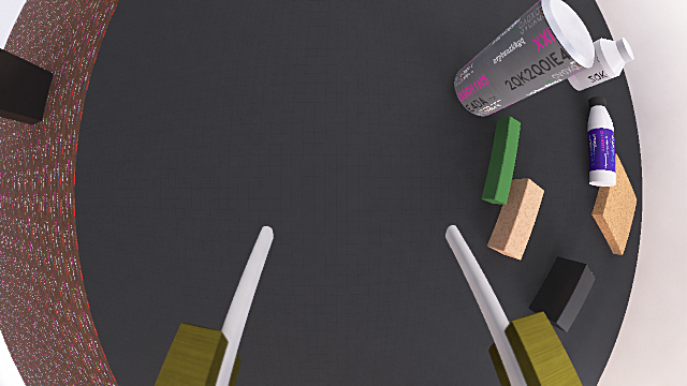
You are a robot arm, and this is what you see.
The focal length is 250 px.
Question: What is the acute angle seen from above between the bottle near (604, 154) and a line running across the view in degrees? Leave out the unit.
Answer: 82

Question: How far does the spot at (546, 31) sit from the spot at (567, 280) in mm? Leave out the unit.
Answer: 254

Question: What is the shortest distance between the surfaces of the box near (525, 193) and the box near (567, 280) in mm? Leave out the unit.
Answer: 88

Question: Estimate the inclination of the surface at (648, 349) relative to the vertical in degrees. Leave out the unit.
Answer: 0

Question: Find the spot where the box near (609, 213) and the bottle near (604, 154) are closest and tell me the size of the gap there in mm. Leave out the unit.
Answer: 7

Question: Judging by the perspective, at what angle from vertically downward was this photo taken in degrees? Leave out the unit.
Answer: 4

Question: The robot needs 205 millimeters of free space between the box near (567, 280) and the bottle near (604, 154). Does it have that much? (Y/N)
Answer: N

